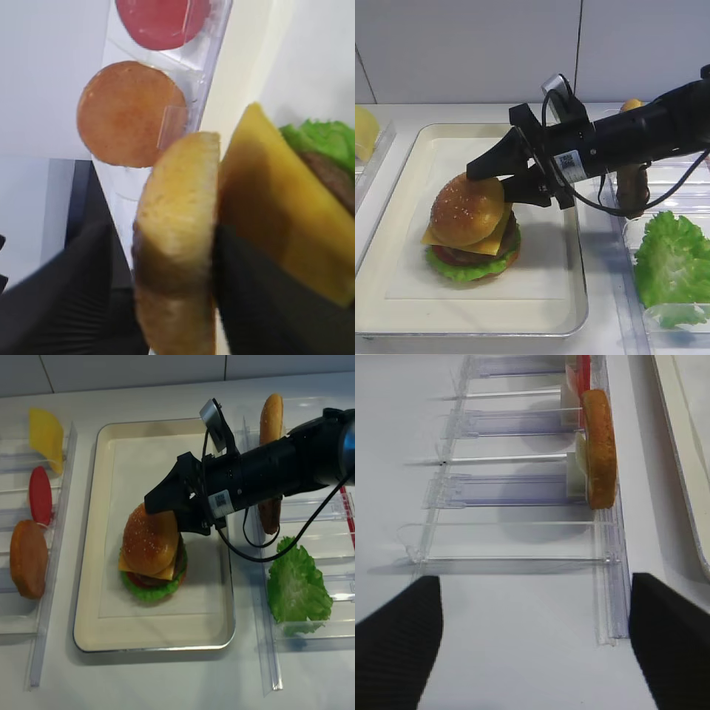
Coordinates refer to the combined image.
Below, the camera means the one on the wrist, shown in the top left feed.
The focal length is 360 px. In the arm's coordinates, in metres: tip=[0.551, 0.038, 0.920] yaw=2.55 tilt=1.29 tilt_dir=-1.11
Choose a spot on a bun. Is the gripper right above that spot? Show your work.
Bun: pixel (175, 281)
Going straight down, the gripper lands at: (165, 240)
Gap right in the image ≈ 0.012 m
Gap up in the image ≈ -0.011 m
Image right, in the arm's axes = (cos(yaw), sin(yaw)) = (cos(2.55), sin(2.55)) = (-0.830, 0.558)
Image up, in the arm's axes = (-sin(yaw), cos(yaw)) = (-0.558, -0.830)
Move = gap right × image right + gap up × image up = 0.012 × (-0.830, 0.558) + (-0.011) × (-0.558, -0.830) = (-0.004, 0.016) m
Target = tip + move = (0.551, 0.038) + (-0.004, 0.016) = (0.547, 0.054) m
Distance to move = √((-0.004)² + 0.016²) = 0.016 m
Lined up (within 0.02 m)? 0.016 < 0.02, so yes
